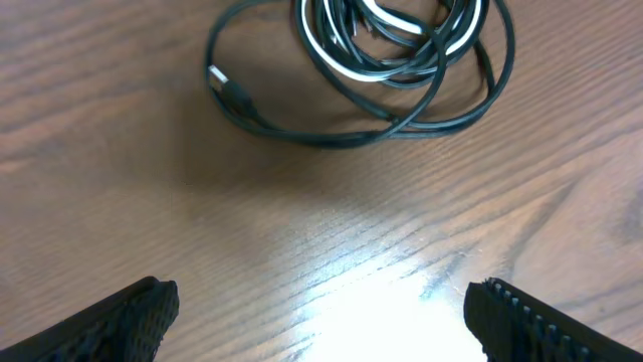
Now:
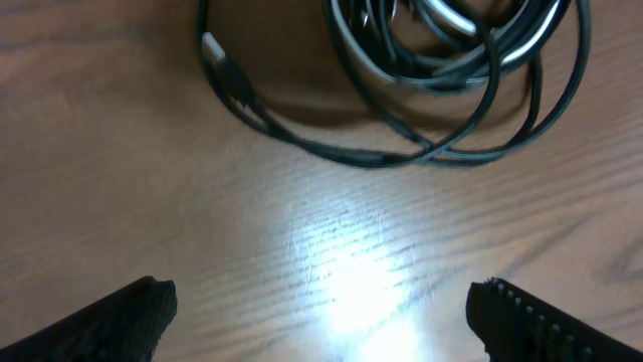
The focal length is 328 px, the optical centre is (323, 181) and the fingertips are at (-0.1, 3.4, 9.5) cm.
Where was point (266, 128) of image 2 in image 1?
[261, 129]
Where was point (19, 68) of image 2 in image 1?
[72, 121]
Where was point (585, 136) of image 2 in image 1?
[547, 104]
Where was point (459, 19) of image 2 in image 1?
[407, 25]
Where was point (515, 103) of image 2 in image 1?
[477, 85]
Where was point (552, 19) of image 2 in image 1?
[478, 13]
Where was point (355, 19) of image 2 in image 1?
[327, 43]
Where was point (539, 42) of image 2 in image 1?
[475, 32]
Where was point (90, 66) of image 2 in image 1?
[125, 111]
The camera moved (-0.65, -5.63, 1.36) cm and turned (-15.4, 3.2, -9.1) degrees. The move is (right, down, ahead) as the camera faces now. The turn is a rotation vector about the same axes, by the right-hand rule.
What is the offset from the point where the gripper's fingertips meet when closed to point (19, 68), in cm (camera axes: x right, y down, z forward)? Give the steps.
Same point in image 1: (72, 121)
Lens distortion: small
Without the rotation = (72, 121) rotated by (15.4, -3.2, 9.1) degrees = (33, -32)
Parallax in y = -32 - 68 = -100 px
Pixels from centre = -32 - 181 = -213 px
Depth = (focal length × move down - pixels from centre × move ahead) / parallax = (328 × (-5.63) - (-213) × 1.36) / (-100) = (-1846.64 - (-289.68)) / (-100) = -1556.96 / (-100) = 15.6 cm
Right of the camera ≈ -14.7 cm
Down from the camera ≈ -5.4 cm
From the fingertips = (right, down, depth) - fingertips = (-14.7, -5.4, 15.6) - (-0.1, 3.4, 9.5) = (-14.6, -8.8, 6.1) cm
Would closing now pinch that exact spot? no
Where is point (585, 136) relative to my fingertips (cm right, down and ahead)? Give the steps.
Same point in image 1: (547, 104)
Lens distortion: small
Without the rotation = (547, 104) rotated by (15.4, -3.2, 9.1) degrees = (556, 47)
Parallax in y = 47 - 136 = -89 px
Pixels from centre = 47 - 181 = -134 px
Depth = (focal length × move down - pixels from centre × move ahead) / parallax = (328 × (-5.63) - (-134) × 1.36) / (-89) = (-1846.64 - (-182.24)) / (-89) = -1664.4 / (-89) = 18.7 cm
Right of the camera ≈ 15.1 cm
Down from the camera ≈ -2.6 cm
From the fingertips = (right, down, depth) - fingertips = (15.1, -2.6, 18.7) - (-0.1, 3.4, 9.5) = (15.2, -6.0, 9.2) cm
Would closing now pinch that exact spot? no
